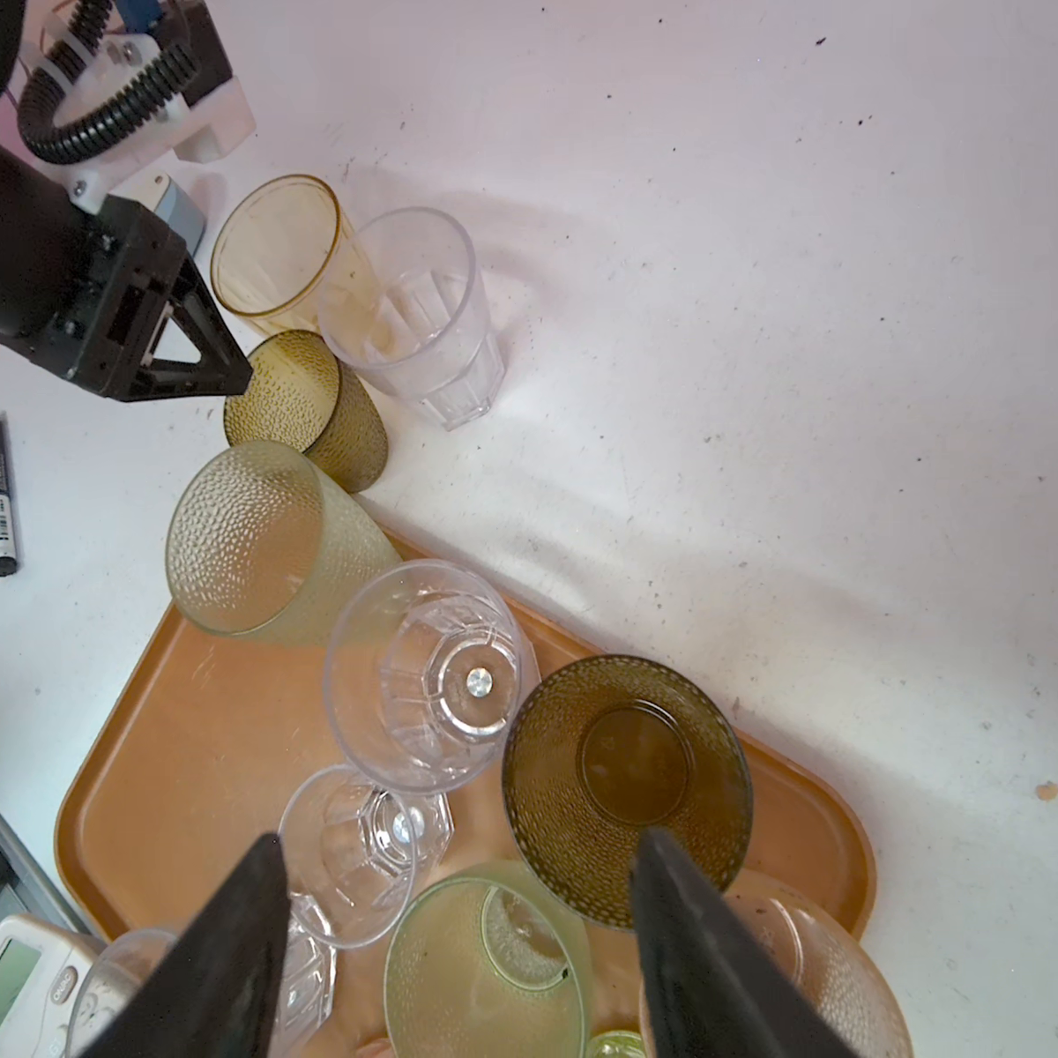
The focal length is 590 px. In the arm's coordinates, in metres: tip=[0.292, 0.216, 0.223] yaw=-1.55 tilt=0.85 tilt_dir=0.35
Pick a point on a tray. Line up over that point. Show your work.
Tray: at (216, 733)
Where the gripper would land: (562, 797)
Gap right in the image ≈ -0.220 m
Gap up in the image ≈ 0.022 m
Image right, in the arm's axes = (cos(yaw), sin(yaw)) = (cos(-1.55), sin(-1.55)) = (0.021, -1.000)
Image up, in the arm's axes = (-sin(yaw), cos(yaw)) = (1.000, 0.021)
Move = gap right × image right + gap up × image up = -0.220 × (0.021, -1.000) + 0.022 × (1.000, 0.021) = (0.017, 0.220) m
New position = tip + move = (0.292, 0.216) + (0.017, 0.220) = (0.309, 0.436) m
Length of the move = √(0.017² + 0.220²) = 0.221 m
Lined up already (within 0.02 m)? 0.221 ≥ 0.02, so no
